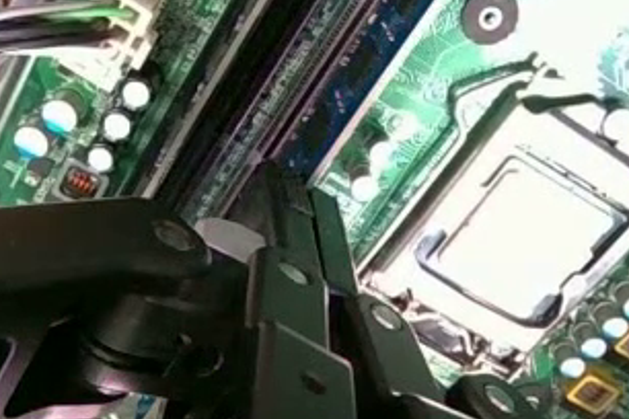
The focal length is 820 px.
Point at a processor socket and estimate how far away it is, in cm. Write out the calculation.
Location: (537, 208)
Edge pixels: (449, 319), (597, 135)
Apparent size = sqrt((597 - 449)**2 + (319 - 135)**2) = 236 px
True size ~ 5.6 cm
Distance from the camera = focal length * true size / apparent size = 820 * 5.6 / 236 = 19.5 cm
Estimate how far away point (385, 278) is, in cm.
20.3
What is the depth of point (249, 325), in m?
0.10
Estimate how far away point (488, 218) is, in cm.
19.1
